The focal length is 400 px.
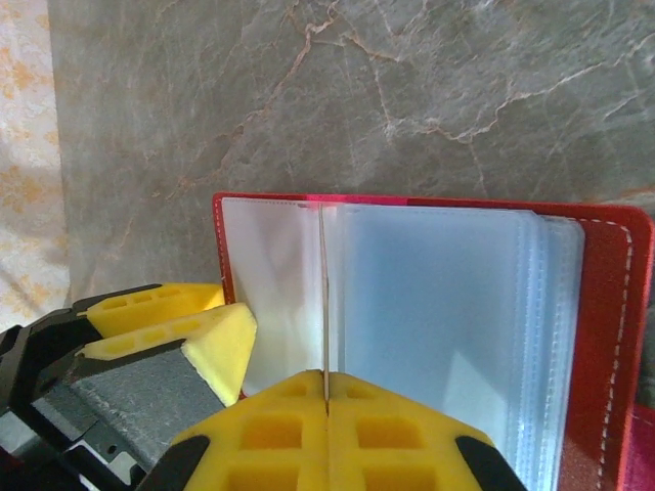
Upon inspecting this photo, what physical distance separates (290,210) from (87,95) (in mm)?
321

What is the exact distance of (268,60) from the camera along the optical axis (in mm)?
163

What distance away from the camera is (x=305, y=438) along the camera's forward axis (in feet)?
0.210

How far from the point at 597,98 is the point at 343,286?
0.273 ft

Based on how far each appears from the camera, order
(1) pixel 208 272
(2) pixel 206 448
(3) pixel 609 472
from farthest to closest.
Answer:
(1) pixel 208 272, (3) pixel 609 472, (2) pixel 206 448

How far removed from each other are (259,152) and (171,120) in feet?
0.308

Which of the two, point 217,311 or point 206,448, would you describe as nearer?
point 206,448

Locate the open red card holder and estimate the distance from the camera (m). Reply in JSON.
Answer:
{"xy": [614, 307], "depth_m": 0.079}

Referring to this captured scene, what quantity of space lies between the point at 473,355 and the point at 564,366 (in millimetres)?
19

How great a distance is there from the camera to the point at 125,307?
0.177 m

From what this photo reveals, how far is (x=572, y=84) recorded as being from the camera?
0.087 metres

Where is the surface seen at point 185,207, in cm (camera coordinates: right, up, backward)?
(-8.5, 2.0, -23.2)

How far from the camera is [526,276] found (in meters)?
0.085

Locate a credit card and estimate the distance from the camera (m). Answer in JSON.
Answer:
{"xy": [324, 307], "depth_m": 0.140}

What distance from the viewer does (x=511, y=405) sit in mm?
91

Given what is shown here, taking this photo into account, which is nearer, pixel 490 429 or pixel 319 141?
pixel 490 429

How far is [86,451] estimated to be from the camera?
0.140 metres

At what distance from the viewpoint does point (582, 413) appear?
85 mm

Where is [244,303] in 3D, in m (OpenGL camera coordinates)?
(-0.038, -0.026, -0.173)
